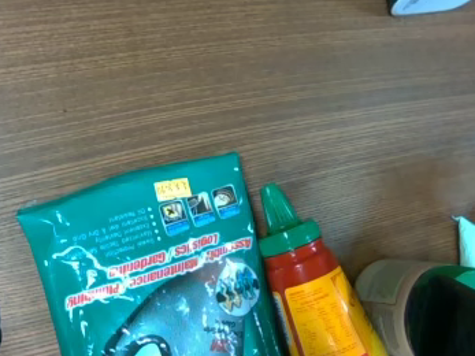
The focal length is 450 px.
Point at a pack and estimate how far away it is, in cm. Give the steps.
Pixel: (144, 247)
Edge pixels: (53, 316), (260, 267)
Size in the image = sqrt((260 - 53)^2 + (316 - 267)^2) = 213 px
Physical size: about 12.6 cm
Distance from the camera = focal length * physical size / size in the image = 450 * 12.6 / 213 = 26.6 cm
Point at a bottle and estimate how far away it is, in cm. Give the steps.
Pixel: (336, 345)
Edge pixels: (278, 311), (345, 277)
Size in the image = sqrt((345 - 278)^2 + (311 - 277)^2) = 75 px
Physical size: about 4.6 cm
Distance from the camera = focal length * physical size / size in the image = 450 * 4.6 / 75 = 27.6 cm
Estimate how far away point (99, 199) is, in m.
0.262
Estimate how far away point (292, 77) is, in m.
0.336
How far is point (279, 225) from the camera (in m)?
0.286
